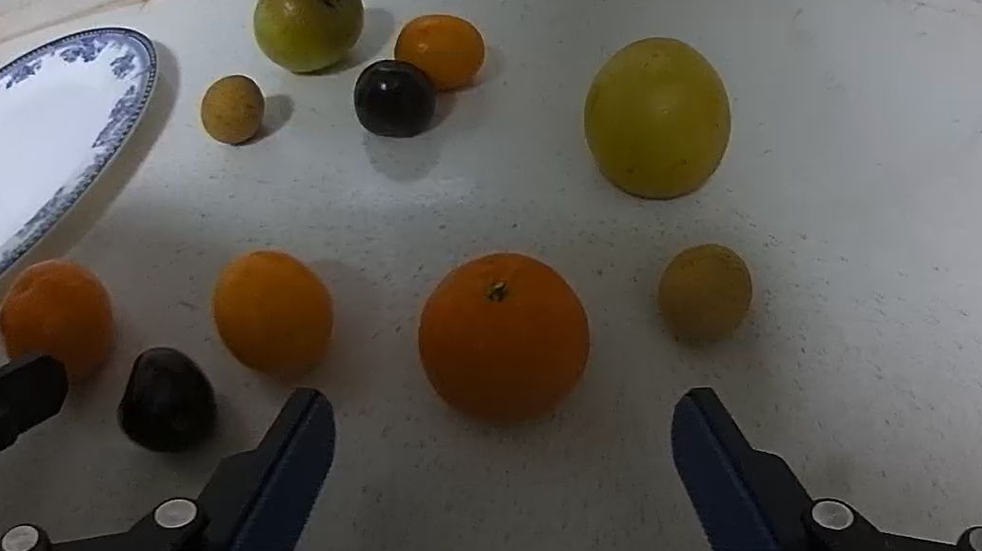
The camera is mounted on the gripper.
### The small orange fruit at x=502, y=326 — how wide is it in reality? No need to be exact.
Around 39 mm

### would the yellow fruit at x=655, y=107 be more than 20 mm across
Yep

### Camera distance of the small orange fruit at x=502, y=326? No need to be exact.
Around 127 mm

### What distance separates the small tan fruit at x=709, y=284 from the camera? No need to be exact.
Around 145 mm

